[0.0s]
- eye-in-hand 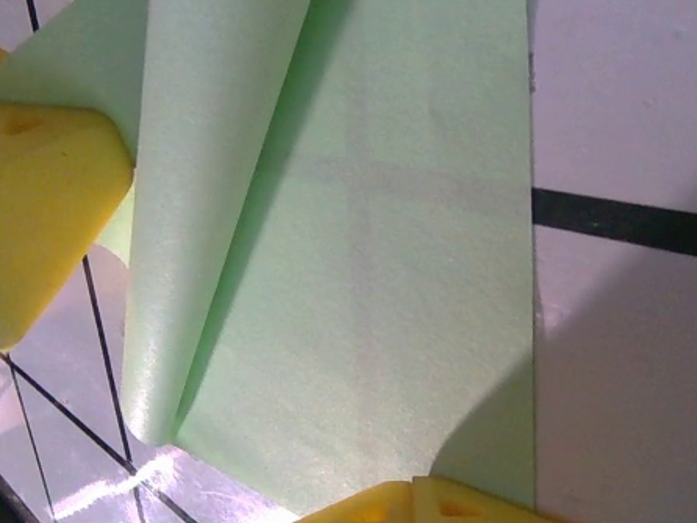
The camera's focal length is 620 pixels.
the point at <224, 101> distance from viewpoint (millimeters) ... 79
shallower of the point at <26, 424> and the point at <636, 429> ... point at <636, 429>
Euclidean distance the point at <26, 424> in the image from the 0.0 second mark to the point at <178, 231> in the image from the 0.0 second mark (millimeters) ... 218
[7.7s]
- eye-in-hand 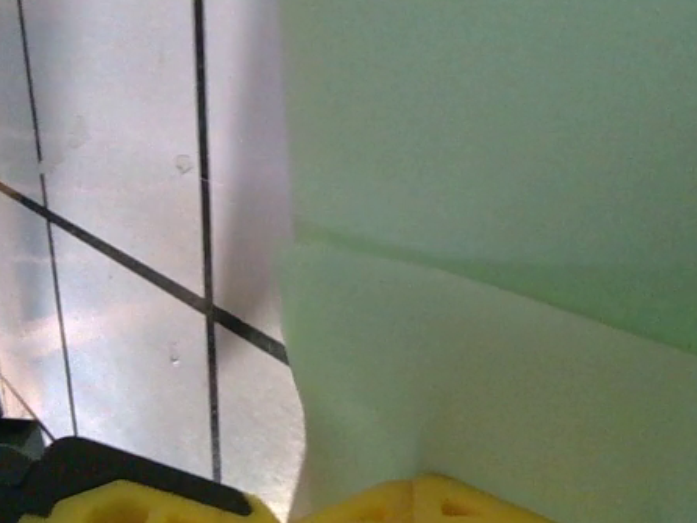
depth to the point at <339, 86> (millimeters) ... 92
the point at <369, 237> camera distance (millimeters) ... 93
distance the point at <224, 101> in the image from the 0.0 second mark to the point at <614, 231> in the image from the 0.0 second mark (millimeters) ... 49
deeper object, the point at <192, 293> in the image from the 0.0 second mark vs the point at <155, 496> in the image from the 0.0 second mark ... point at <155, 496> in the image from the 0.0 second mark
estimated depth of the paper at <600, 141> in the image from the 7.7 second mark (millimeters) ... 64
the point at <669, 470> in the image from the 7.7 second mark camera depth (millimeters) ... 64
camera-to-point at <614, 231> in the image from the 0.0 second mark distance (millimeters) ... 59
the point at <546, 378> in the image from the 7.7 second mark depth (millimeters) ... 74
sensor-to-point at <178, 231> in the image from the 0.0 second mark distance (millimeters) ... 96
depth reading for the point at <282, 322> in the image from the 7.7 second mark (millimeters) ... 116
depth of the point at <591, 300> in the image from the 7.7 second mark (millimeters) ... 68
